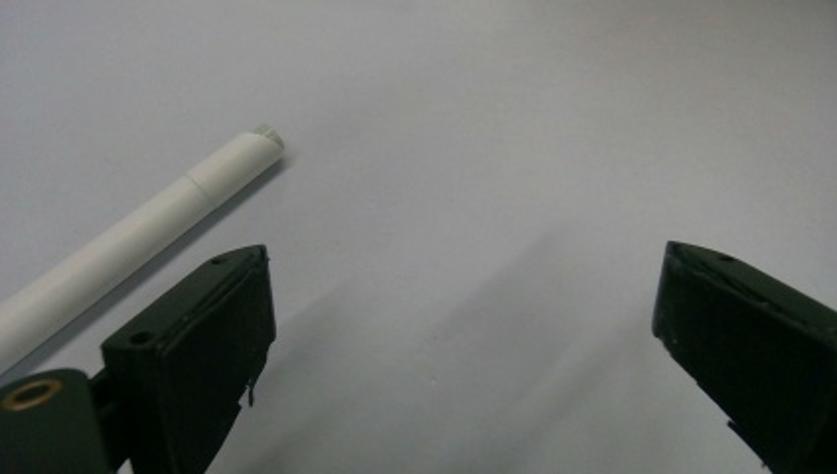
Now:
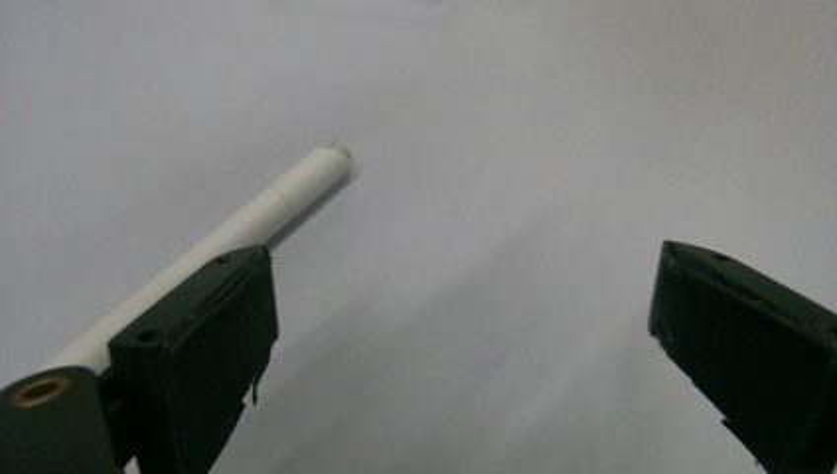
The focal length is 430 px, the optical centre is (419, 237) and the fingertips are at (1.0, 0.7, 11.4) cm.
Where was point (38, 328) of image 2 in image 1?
out of view
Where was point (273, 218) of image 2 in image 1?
[187, 209]
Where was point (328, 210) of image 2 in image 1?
[256, 202]
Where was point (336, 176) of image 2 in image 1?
[264, 165]
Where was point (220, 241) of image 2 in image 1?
[122, 235]
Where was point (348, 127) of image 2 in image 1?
[280, 112]
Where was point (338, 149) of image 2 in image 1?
[267, 134]
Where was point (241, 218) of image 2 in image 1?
[151, 209]
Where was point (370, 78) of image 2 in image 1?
[311, 60]
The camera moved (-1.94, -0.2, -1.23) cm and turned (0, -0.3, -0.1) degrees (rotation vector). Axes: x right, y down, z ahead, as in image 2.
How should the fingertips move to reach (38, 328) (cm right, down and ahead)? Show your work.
Match in image 1: out of view, so can't triangulate
Estimated depth: about 12.1 cm
Right of the camera = (x - centre x) * depth / focal length = (38 - 419) * 12.1 / 430 = -10.7 cm
Down from the camera = (y - centre y) * depth / focal length = (328 - 237) * 12.1 / 430 = 2.6 cm
Offset = (right, down, depth) - fingertips = (-10.7, 2.6, 12.1) - (1.0, 0.7, 11.4) = (-11.7, 1.9, 0.7) cm
Would closing now pinch that exact spot? no
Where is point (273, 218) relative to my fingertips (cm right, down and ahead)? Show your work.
Match in image 1: (187, 209)
Lens distortion: small
With the camera's turn undone = (187, 209) rotated by (0, 0.3, 0.1) degrees = (190, 209)
Parallax in x = 190 - 273 = -83 px
Pixels from centre = 190 - 419 = -229 px
Depth = (focal length * move right - pixels from centre * move ahead) / parallax = (430 * (-1.94) - (-229) * (-1.23)) / (-83) = (-834.2 - 281.67) / (-83) = -1115.87 / (-83) = 13.4 cm
Right of the camera = (x - centre x) * depth / focal length = (273 - 419) * 13.4 / 430 = -4.5 cm
Down from the camera = (y - centre y) * depth / focal length = (218 - 237) * 13.4 / 430 = -0.6 cm
Offset = (right, down, depth) - fingertips = (-4.5, -0.6, 13.4) - (1.0, 0.7, 11.4) = (-5.5, -1.3, 2.0) cm
Would closing now pinch that exact spot? no
